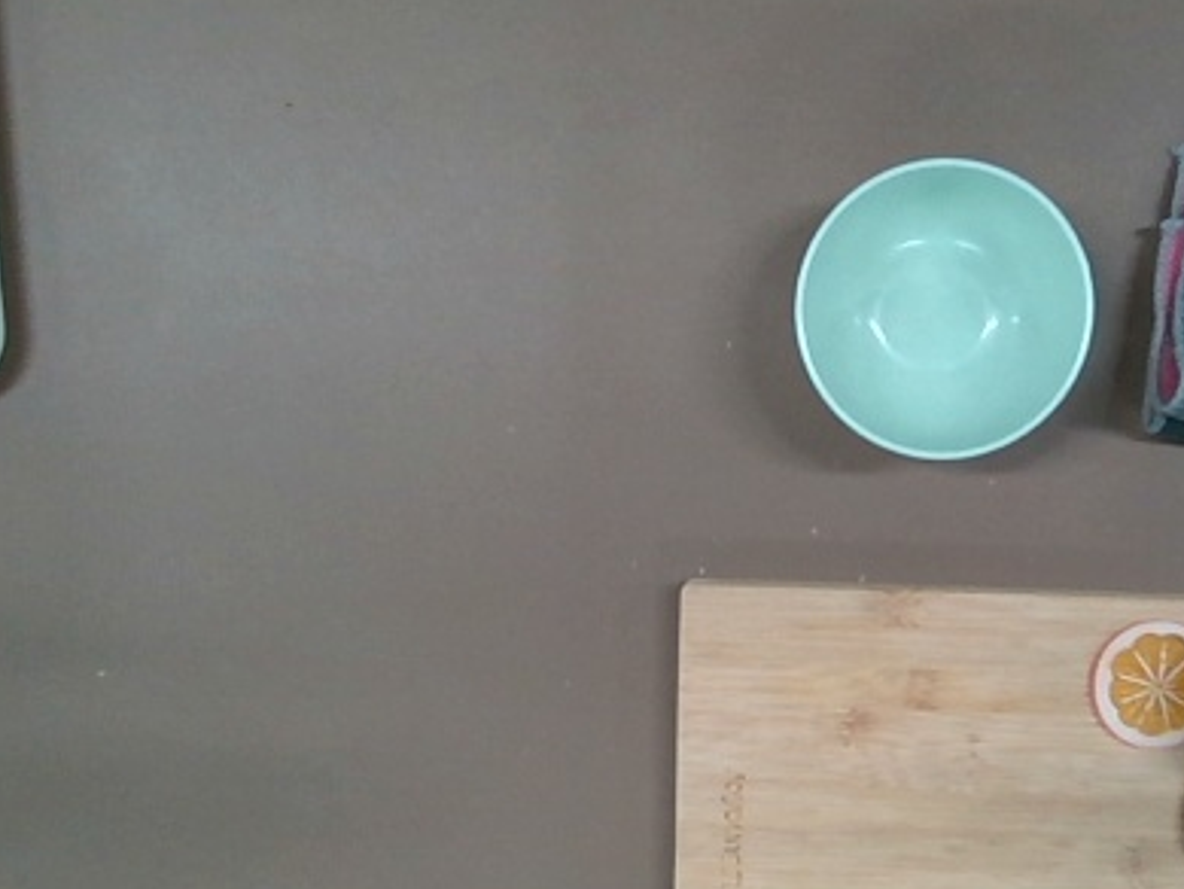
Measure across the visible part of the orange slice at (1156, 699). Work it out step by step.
True span ~ 5.5 cm
Opposite edges: (1156, 622), (1156, 744)
Span in the image = 744 - 622 = 122 px
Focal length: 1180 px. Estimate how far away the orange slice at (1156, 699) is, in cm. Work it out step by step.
Distance = focal length * true span / span in the image = 1180 * 5.5 / 122 = 53.2 cm
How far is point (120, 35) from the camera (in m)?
0.527
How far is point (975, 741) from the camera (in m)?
0.533
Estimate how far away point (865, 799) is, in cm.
53.8
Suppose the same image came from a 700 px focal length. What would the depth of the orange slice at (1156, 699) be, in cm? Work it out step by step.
Distance = focal length * true span / span in the image = 700 * 5.5 / 122 = 31.6 cm
